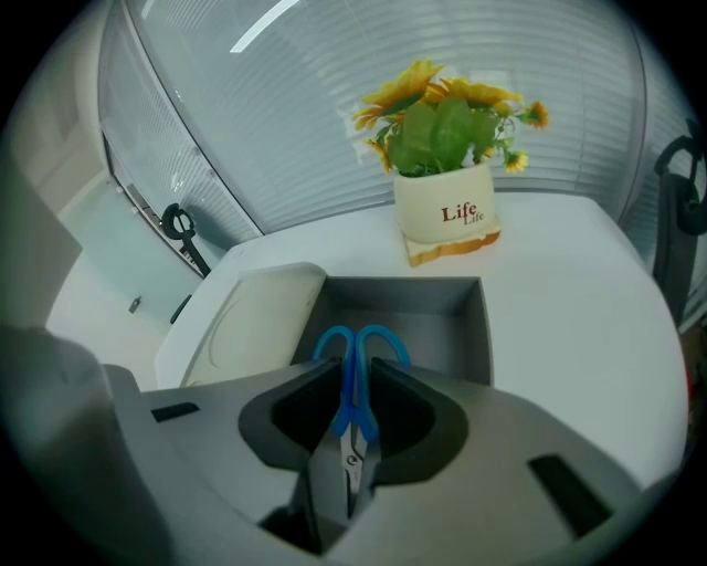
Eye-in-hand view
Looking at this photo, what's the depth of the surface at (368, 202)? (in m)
0.38 meters.
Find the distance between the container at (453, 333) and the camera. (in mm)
136 millimeters.
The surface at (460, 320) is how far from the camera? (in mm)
140 millimeters.
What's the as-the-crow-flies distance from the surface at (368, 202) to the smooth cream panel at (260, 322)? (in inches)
14 inches.
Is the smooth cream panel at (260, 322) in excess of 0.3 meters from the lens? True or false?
False.
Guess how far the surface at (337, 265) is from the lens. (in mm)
270 millimeters.
